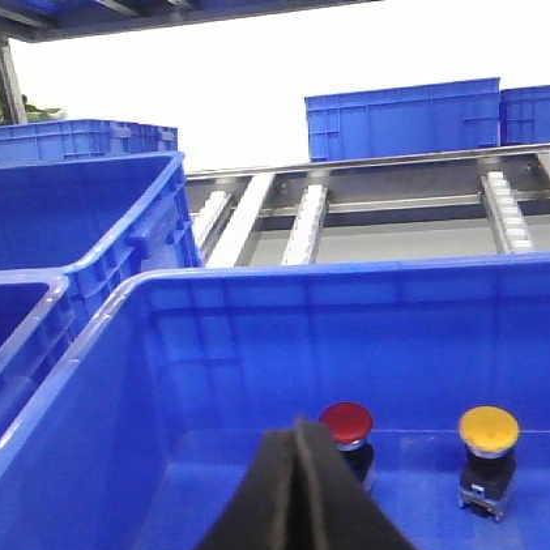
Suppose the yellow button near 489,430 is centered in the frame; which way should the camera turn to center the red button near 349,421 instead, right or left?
left
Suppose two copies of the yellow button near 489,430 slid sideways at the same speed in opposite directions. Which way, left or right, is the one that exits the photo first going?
right
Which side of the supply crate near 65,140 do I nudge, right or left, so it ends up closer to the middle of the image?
left
